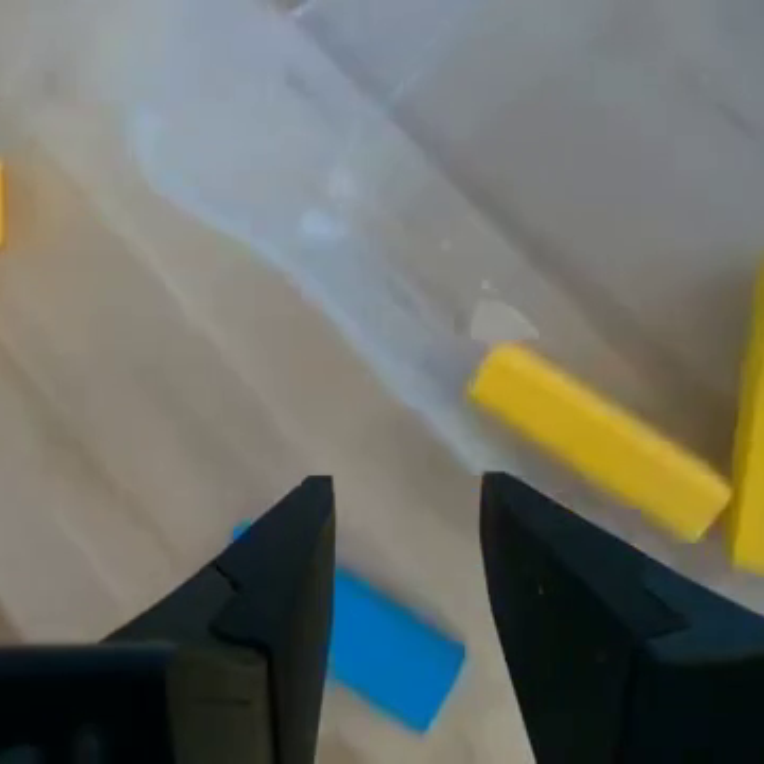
The yellow bar at (629, 459) width in cm?
1.6
So how far away from us is the yellow bar at (629, 459) in this picture in cm?
15.4
How long is the yellow bar at (629, 459) in reality in cm?
6.0
